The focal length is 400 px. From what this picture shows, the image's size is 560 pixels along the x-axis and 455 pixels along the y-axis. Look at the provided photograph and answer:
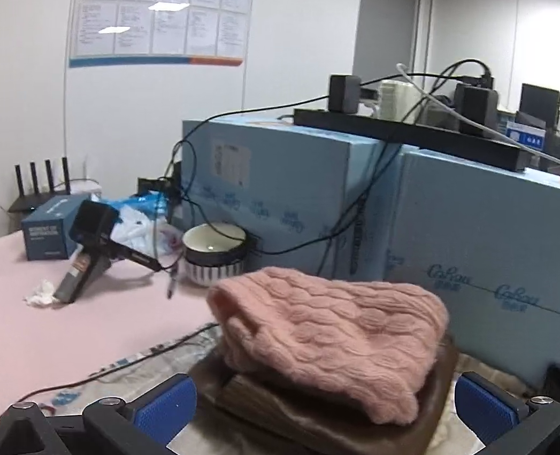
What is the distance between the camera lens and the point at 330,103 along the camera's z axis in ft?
2.163

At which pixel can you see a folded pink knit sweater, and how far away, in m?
(330, 333), 0.350 m

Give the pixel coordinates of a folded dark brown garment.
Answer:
(336, 425)

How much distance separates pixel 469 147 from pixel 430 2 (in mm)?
4164

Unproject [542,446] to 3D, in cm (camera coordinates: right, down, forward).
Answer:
(5.6, 4.6, 6.3)

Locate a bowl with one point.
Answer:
(213, 253)

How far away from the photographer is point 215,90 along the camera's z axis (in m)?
2.385

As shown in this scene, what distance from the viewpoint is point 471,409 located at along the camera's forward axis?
109 mm

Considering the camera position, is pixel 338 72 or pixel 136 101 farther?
pixel 338 72

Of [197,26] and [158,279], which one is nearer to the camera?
[158,279]

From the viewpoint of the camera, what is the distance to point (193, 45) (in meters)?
2.185

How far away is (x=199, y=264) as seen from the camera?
68.0 cm

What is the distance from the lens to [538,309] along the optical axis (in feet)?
1.295

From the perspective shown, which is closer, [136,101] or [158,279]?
[158,279]

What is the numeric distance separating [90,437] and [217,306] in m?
0.315

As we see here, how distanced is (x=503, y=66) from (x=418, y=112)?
3.620 meters

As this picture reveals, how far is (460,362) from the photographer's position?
0.454m

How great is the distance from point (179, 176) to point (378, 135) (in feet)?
1.671

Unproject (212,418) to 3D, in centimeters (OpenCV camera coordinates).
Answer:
(-7.7, 20.1, 38.9)

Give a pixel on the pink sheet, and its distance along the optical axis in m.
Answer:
(112,317), 0.588 m

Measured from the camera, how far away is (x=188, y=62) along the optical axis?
220.0 centimetres
